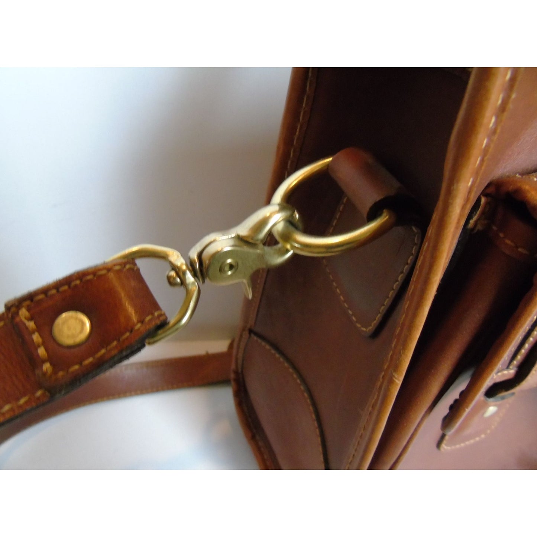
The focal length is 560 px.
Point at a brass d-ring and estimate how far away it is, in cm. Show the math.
Position in the image: (321, 241)
Edges: (271, 202), (374, 239)
Size in pixels = √((374 − 271)² + (239 − 202)²) = 109 px
Actual size ≈ 3.8 cm
Distance from the camera = focal length × actual size ÷ size in pixels = 560 × 3.8 ÷ 109 = 19.5 cm
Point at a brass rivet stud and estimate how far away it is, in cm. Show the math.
Position in the image: (71, 329)
Edges: (52, 336), (89, 322)
Size in pixels = √((89 − 52)² + (336 − 322)²) = 40 px
Actual size ≈ 1.3 cm
Distance from the camera = focal length × actual size ÷ size in pixels = 560 × 1.3 ÷ 40 = 18.2 cm
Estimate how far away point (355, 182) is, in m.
0.19
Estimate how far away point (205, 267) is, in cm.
19.6
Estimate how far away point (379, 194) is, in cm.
18.4
